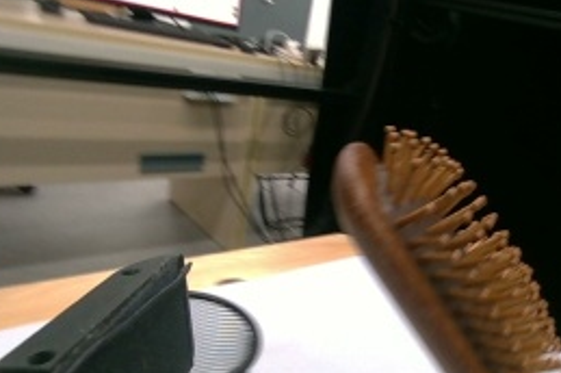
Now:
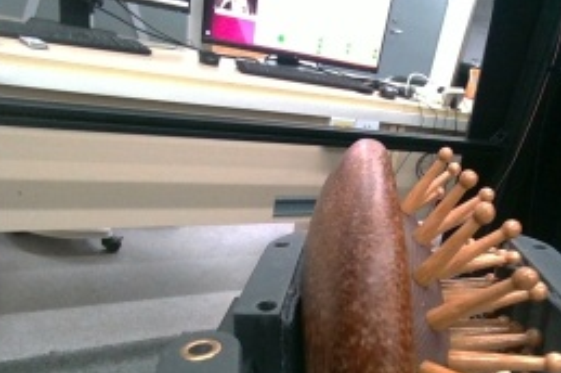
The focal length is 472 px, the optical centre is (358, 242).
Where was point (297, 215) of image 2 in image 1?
[170, 171]
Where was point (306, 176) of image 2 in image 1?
[173, 132]
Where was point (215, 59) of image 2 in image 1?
[56, 7]
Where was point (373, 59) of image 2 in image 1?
[233, 17]
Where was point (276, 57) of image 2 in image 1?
[131, 12]
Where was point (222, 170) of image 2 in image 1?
[76, 124]
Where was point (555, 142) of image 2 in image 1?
[402, 90]
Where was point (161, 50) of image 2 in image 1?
out of view
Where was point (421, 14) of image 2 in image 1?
out of view
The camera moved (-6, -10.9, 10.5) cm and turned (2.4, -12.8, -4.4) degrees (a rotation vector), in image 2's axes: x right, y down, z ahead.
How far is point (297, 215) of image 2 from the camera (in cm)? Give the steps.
Same point in image 1: (170, 171)
Lens distortion: small
With the camera's turn undone = (170, 171) rotated by (-2.4, 12.8, 4.4) degrees = (289, 185)
Disparity in y = 185 - 215 = -30 px
Pixels from centre = 185 - 242 = -57 px
Depth = (focal length * move down - pixels from centre * move ahead) / disparity = (472 * (-10.9) - (-57) * 10.5) / (-30) = (-5144.8 - (-598.5)) / (-30) = -4546.3 / (-30) = 151.5 cm
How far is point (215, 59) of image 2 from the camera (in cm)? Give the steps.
Same point in image 1: (56, 7)
Lens distortion: small
With the camera's turn undone = (56, 7) rotated by (-2.4, 12.8, 4.4) degrees = (207, 37)
Disparity in y = 37 - 59 = -22 px
Pixels from centre = 37 - 242 = -205 px
Depth = (focal length * move down - pixels from centre * move ahead) / disparity = (472 * (-10.9) - (-205) * 10.5) / (-22) = (-5144.8 - (-2152.5)) / (-22) = -2992.3 / (-22) = 136.0 cm
